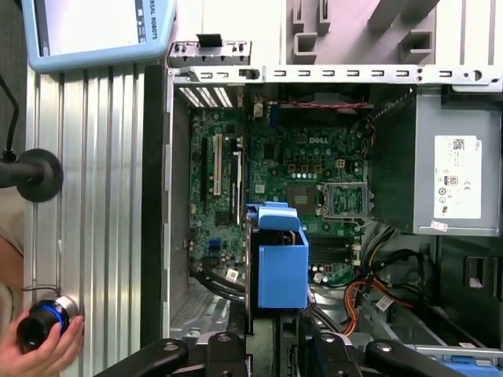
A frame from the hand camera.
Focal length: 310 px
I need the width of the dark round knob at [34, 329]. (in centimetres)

4.0

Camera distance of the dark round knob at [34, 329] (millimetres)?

434

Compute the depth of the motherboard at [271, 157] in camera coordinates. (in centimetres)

43.8

